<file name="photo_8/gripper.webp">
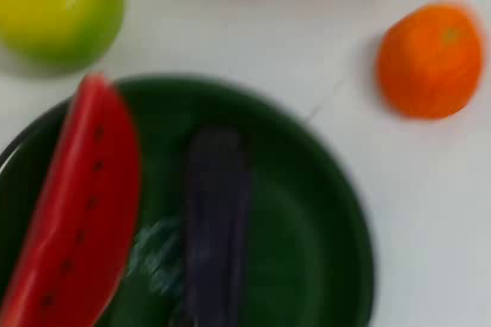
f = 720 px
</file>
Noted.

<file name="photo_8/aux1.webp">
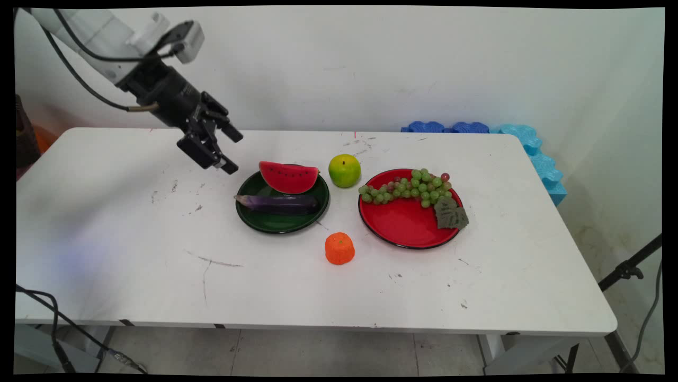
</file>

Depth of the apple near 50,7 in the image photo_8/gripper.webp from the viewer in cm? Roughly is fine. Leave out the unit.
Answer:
37
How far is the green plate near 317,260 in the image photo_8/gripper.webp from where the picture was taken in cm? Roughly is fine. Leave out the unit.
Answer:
40
